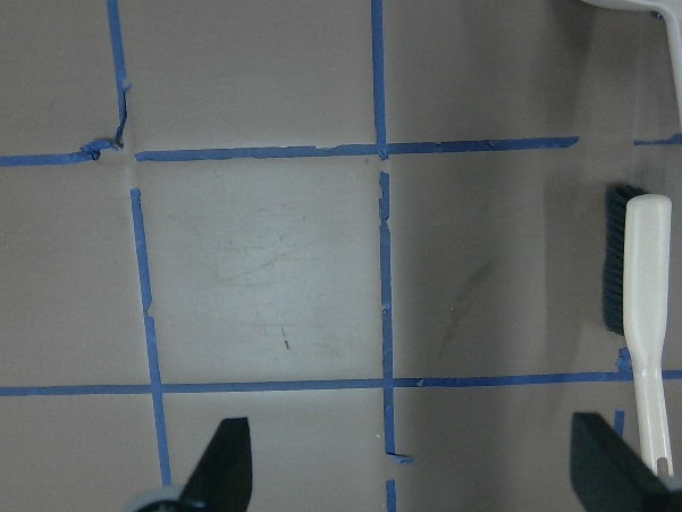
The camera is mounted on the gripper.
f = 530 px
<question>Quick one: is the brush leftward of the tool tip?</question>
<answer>No.</answer>
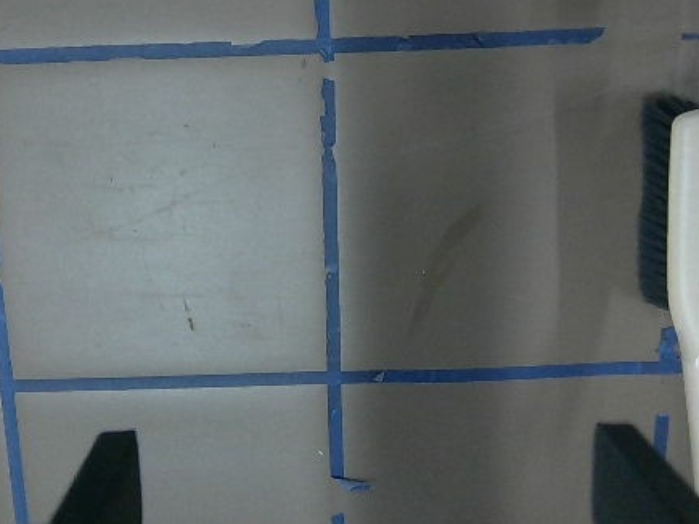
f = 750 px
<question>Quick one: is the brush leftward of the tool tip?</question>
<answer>No.</answer>
